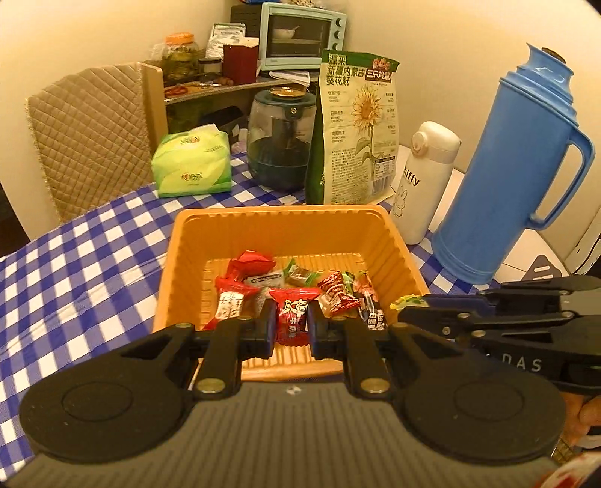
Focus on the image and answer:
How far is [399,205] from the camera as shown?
0.386m

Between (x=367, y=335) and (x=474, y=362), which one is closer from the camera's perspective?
(x=474, y=362)

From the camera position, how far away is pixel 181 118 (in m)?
0.999

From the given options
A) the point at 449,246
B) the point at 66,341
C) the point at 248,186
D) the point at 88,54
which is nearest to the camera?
the point at 66,341

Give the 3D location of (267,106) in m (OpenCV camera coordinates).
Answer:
(-0.039, -0.195, 0.385)

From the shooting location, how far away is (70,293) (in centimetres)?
28.5

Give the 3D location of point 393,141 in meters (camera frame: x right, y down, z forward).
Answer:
(0.178, -0.171, 0.455)

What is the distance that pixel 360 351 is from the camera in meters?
0.077

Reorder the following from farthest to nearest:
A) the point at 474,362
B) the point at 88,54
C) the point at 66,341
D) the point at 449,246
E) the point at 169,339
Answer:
the point at 88,54 → the point at 449,246 → the point at 66,341 → the point at 169,339 → the point at 474,362

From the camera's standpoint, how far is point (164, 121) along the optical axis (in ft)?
2.518

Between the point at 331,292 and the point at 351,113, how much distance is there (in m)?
0.257

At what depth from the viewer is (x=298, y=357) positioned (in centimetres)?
27.4

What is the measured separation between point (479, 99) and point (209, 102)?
1084 mm

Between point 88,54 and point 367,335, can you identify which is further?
point 88,54

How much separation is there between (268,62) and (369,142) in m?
0.768

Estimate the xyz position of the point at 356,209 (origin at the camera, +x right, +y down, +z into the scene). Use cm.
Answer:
(8.2, -3.6, 35.8)

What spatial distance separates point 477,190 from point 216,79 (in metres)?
0.927

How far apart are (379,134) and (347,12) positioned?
1.021m

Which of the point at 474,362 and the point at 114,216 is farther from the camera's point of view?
the point at 114,216

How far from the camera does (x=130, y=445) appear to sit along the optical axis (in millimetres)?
35

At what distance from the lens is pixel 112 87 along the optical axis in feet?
2.200

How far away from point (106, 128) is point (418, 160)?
3.026 feet

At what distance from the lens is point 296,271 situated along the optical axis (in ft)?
1.107
